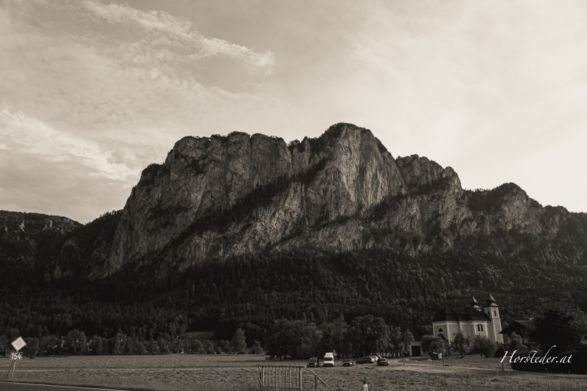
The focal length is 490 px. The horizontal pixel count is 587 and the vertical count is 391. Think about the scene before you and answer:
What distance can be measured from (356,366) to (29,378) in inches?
1741

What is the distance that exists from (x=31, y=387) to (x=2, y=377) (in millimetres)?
14764

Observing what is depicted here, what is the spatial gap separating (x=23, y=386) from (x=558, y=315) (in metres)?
56.1

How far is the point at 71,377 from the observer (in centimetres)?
4462

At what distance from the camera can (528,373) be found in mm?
50094

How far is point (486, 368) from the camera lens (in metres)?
57.8

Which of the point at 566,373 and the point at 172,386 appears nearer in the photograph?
the point at 172,386

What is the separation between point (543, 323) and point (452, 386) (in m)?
29.1

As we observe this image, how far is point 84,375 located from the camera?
5100 centimetres

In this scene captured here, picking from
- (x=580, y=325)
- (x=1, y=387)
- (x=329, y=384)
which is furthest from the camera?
(x=580, y=325)

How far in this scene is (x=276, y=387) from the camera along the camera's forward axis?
1200 inches

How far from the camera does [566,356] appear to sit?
163ft

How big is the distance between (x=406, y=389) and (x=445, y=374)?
18.1 m

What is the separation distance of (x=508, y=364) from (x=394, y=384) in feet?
108

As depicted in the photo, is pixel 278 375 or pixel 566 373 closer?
pixel 278 375

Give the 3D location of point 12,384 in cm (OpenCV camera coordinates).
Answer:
(-1945, 1308, 3412)

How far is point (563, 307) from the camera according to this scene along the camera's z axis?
6062 centimetres

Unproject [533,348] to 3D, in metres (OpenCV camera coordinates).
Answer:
(34.89, 22.16, 71.69)

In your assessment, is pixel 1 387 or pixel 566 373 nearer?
pixel 1 387

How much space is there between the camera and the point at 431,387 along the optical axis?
35562 millimetres

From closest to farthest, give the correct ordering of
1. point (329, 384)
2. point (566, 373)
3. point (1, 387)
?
point (1, 387) < point (329, 384) < point (566, 373)

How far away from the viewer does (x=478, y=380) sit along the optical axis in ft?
139

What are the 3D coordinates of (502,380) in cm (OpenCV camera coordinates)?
(1756, 1555, 4153)
